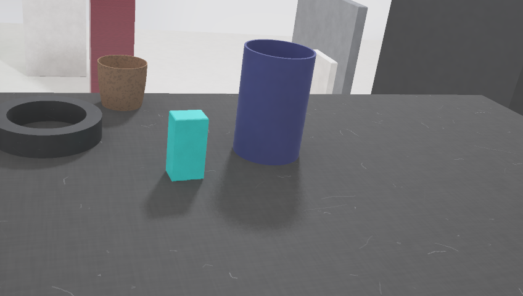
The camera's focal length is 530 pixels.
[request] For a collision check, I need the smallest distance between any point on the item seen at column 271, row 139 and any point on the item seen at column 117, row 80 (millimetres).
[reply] 134mm
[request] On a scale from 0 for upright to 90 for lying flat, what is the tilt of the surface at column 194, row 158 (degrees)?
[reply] 0°
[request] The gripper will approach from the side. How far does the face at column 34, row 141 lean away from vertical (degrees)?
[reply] 0°
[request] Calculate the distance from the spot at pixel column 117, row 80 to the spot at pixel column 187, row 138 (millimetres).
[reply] 180mm
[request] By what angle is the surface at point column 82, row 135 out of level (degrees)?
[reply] 90°
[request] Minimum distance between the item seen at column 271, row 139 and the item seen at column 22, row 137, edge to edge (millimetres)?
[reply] 139mm
